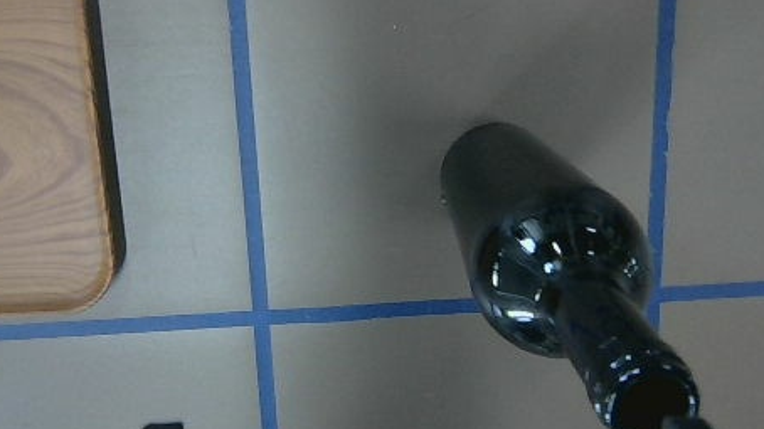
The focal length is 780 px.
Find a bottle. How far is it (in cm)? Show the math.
Position in the image: (552, 249)
Opposite edges: (516, 345), (631, 215)
Size in pixels = √((631 − 516)² + (345 − 215)²) = 174 px
Physical size ≈ 6.8 cm
Depth = focal length × physical size / size in pixels = 780 × 6.8 / 174 = 30.5 cm
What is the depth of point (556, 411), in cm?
49.9
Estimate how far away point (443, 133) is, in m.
0.46
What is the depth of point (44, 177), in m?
0.46
